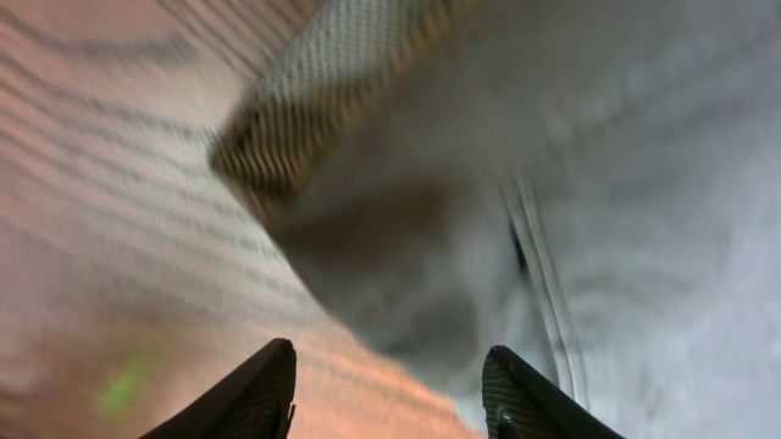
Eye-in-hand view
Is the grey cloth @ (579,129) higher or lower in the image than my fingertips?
higher
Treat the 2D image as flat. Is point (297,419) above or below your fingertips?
below
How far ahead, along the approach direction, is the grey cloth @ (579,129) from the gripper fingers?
2.7 cm
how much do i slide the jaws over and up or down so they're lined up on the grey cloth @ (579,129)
right 4.7 cm and up 4.9 cm
